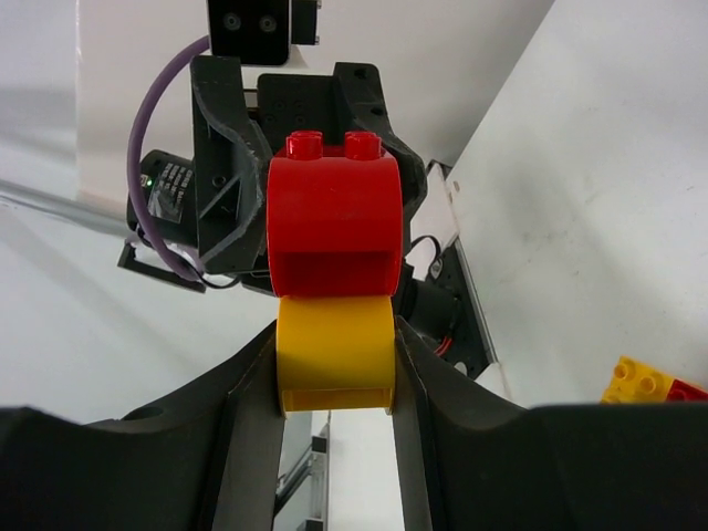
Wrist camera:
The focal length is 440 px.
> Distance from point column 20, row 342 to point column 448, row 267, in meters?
1.072 m
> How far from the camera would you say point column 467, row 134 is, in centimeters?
70.7 cm
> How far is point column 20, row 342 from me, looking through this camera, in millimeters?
1052 mm
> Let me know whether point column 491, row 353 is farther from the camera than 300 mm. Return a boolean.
true
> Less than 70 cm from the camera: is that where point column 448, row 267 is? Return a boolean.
true
